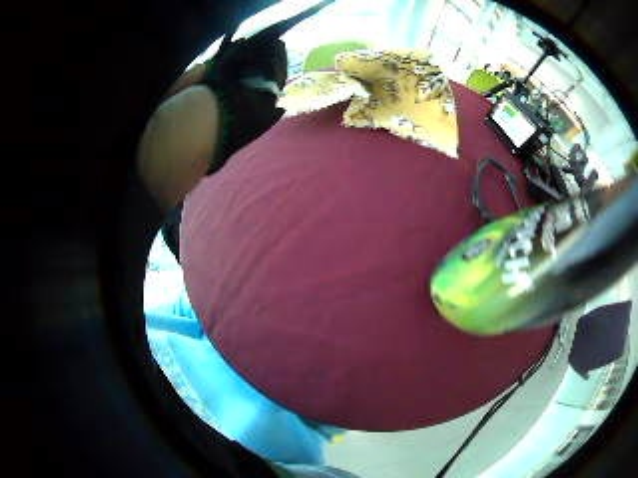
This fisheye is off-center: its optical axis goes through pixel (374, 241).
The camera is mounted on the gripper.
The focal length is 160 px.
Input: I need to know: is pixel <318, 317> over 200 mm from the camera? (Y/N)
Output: N
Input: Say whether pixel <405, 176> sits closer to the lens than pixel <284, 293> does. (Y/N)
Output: N
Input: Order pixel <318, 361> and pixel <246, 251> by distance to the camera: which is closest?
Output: Pixel <318, 361>
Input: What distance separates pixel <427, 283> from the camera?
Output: 138 mm
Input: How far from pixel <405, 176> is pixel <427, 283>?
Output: 120 mm
